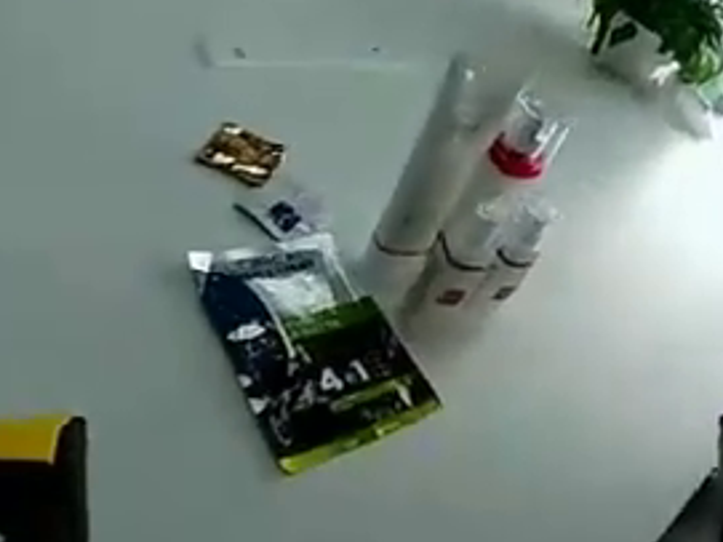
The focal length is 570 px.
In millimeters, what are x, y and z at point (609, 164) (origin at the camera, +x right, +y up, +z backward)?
(343, 140, -717)

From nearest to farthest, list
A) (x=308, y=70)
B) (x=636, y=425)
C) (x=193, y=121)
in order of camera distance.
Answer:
(x=636, y=425) → (x=193, y=121) → (x=308, y=70)

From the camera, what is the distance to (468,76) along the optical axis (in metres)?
0.301

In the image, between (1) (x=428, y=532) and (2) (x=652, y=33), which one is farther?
(2) (x=652, y=33)

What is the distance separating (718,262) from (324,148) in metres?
0.536

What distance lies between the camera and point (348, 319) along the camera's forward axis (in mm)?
384

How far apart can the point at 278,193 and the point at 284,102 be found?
0.451 ft

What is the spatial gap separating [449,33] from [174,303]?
673 millimetres

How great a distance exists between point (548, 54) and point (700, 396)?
0.725 m

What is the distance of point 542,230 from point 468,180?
0.195 feet

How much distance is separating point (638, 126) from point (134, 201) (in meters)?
0.827

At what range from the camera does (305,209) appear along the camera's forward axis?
0.444 meters

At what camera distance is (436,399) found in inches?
14.36

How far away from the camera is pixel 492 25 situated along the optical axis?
0.944m

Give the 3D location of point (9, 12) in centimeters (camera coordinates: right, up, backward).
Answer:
(-38.8, 25.4, -47.1)

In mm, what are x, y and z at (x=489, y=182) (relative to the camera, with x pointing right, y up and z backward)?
(84, 57, -358)

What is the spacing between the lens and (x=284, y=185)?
1.498 feet

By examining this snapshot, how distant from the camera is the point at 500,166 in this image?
0.354 metres

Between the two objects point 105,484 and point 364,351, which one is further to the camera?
point 364,351

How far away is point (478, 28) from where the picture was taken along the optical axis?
90.6cm

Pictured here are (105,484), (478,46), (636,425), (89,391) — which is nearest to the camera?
(105,484)

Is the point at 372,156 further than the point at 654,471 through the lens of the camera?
Yes

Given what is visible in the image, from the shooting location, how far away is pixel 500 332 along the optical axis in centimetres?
43.0
